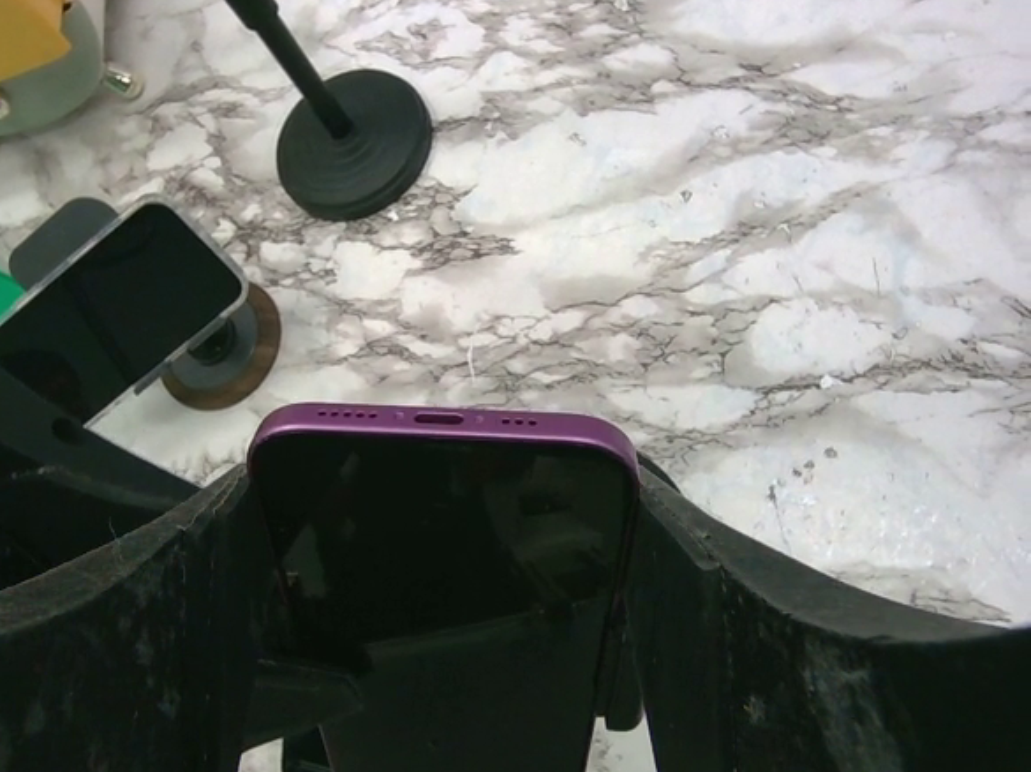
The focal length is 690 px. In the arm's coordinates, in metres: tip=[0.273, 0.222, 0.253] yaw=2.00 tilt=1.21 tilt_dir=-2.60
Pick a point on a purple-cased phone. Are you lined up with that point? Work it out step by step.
Purple-cased phone: pixel (425, 423)
Where the gripper would land, going straight down: (445, 485)
Error right in the picture ≈ 0.008 m, ignoring height (the point only appears left of the landing spot because of the viewpoint)
Error up in the picture ≈ 0.004 m
Picture right, in the arm's axes = (cos(yaw), sin(yaw)) = (cos(2.00), sin(2.00)) = (-0.416, 0.909)
Picture up, in the arm's axes = (-sin(yaw), cos(yaw)) = (-0.909, -0.416)
Move = error right × picture right + error up × picture up = 0.008 × (-0.416, 0.909) + 0.004 × (-0.909, -0.416) = (-0.007, 0.006) m
New position = tip + move = (0.273, 0.222) + (-0.007, 0.006) = (0.266, 0.228) m
Distance to move = √((-0.007)² + 0.006²) = 0.009 m
Lined up (within 0.02 m)? 0.009 < 0.02, so yes
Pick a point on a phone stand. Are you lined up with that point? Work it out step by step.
Phone stand: pixel (355, 141)
Where the gripper would land, going straight down: (445, 485)
Error right in the picture ≈ -0.137 m
Error up in the picture ≈ 0.278 m
Picture right, in the arm's axes = (cos(yaw), sin(yaw)) = (cos(2.00), sin(2.00)) = (-0.416, 0.909)
Picture up, in the arm's axes = (-sin(yaw), cos(yaw)) = (-0.909, -0.416)
Move = error right × picture right + error up × picture up = -0.137 × (-0.416, 0.909) + 0.278 × (-0.909, -0.416) = (-0.196, -0.240) m
New position = tip + move = (0.273, 0.222) + (-0.196, -0.240) = (0.077, -0.018) m
Distance to move = √((-0.196)² + (-0.240)²) = 0.310 m
Lined up (within 0.02 m)? 0.310 ≥ 0.02, so no
